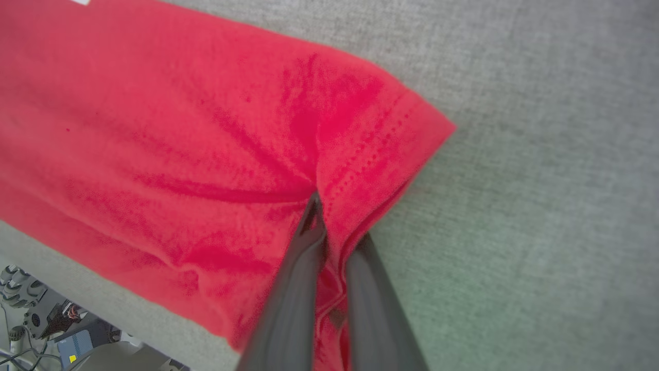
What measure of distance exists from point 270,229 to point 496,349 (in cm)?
9.9

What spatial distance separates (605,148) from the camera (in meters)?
0.077

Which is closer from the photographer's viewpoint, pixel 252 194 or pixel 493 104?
pixel 493 104

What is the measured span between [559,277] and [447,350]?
0.049 metres

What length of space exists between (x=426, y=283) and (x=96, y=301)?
19.0cm

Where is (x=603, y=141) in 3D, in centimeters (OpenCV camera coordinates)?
(8.9, -1.3, 7.7)

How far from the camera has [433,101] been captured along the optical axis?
3.30 inches

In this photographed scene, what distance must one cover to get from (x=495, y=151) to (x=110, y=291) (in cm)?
20.8

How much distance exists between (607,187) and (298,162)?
0.107 m

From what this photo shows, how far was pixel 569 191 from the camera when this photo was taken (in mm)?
80

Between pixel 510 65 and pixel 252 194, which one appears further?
pixel 252 194

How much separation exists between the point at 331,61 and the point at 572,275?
112 millimetres

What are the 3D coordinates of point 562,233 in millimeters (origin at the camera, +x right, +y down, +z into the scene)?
(80, 17, 82)

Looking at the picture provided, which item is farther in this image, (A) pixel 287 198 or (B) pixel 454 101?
(A) pixel 287 198

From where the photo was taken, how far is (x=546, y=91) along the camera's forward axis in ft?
0.256

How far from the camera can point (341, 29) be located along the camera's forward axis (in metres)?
0.086

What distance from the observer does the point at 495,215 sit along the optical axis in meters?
0.086

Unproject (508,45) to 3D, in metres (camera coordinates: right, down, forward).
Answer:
(0.058, -0.044, 0.078)

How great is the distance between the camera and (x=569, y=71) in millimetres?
76

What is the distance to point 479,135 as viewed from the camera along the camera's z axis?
8.3cm

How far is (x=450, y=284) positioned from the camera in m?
0.092
